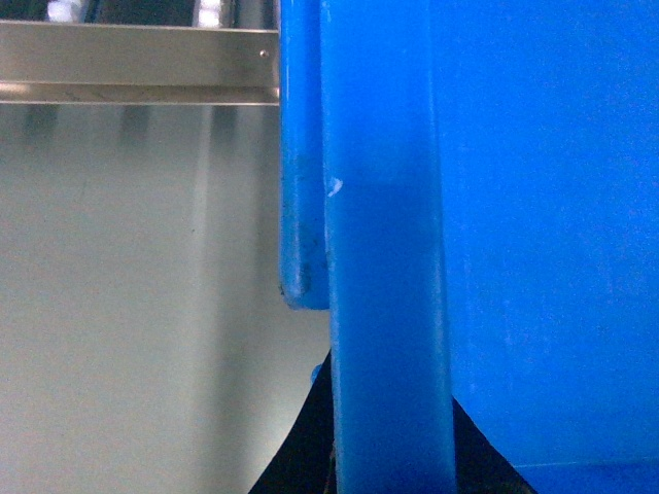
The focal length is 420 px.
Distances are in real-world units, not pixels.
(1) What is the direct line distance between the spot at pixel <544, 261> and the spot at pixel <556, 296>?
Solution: Just about 0.020m.
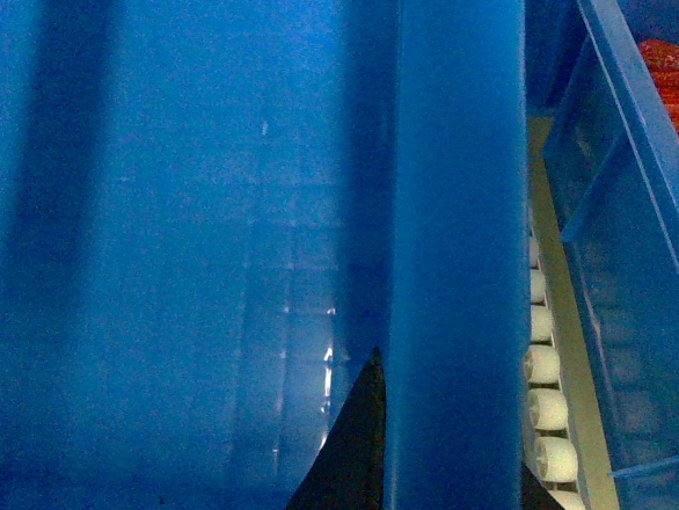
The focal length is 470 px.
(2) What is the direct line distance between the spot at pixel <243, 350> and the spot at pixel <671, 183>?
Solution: Just about 0.224m.
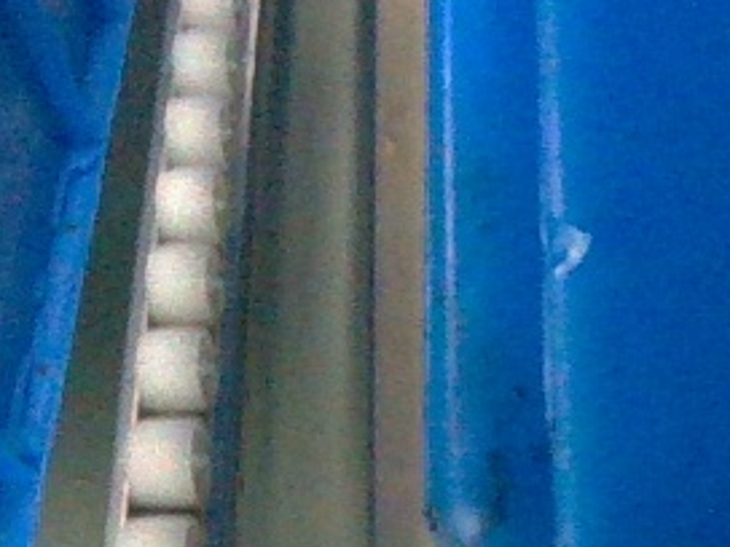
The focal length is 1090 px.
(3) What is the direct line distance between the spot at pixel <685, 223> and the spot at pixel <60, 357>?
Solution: Just about 0.355m.
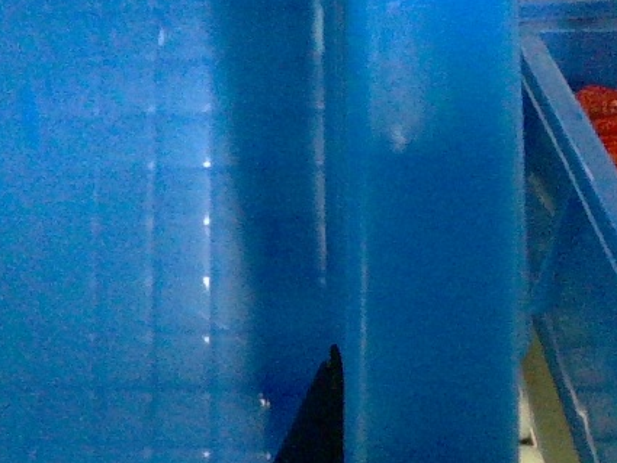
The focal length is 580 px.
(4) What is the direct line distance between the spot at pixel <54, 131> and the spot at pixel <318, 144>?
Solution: Just about 0.100m.
